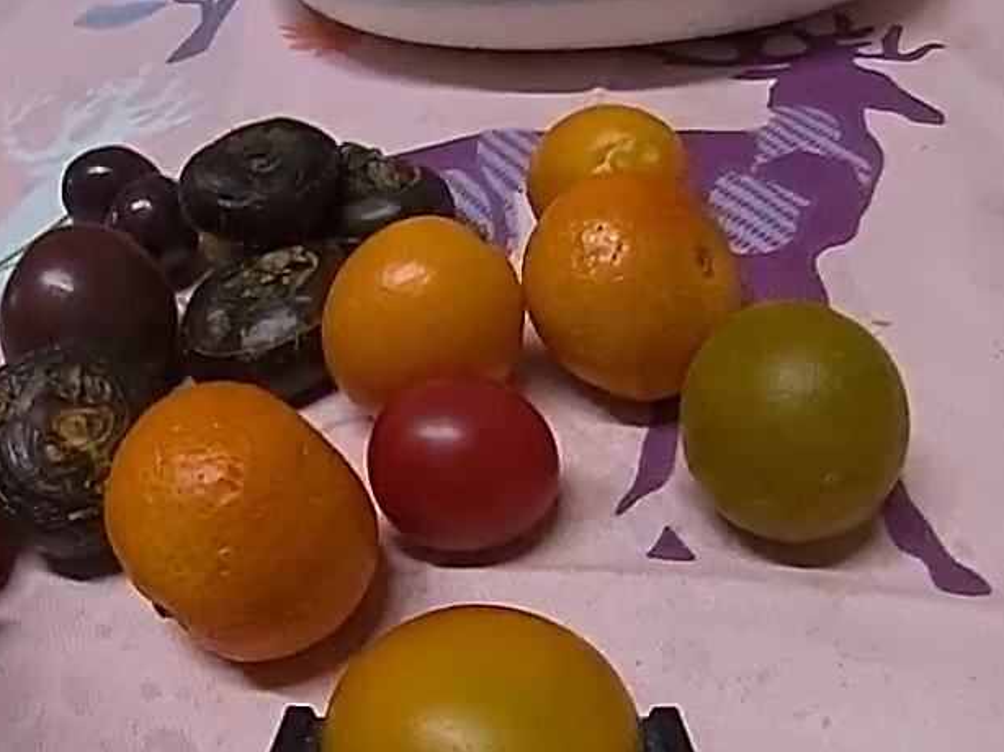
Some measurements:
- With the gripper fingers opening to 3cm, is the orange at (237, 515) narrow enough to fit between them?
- no
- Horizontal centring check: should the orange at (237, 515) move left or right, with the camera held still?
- right
